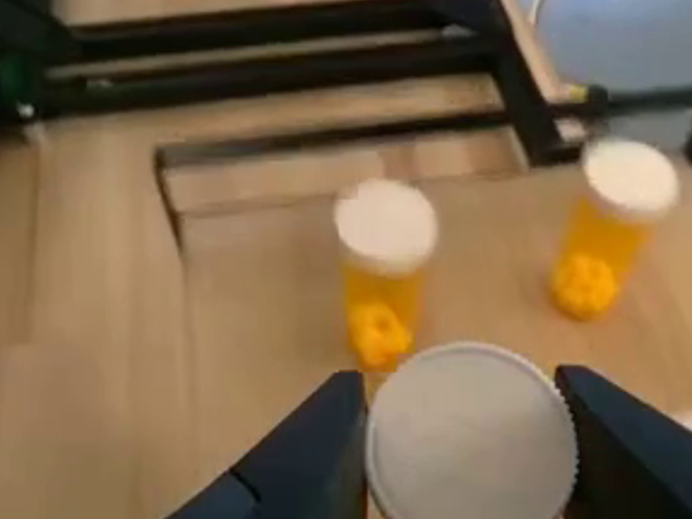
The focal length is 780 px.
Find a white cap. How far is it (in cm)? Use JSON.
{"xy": [469, 431], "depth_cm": 9.2}
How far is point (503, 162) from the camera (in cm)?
50.0
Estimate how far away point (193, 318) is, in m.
0.255
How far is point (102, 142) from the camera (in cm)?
49.8
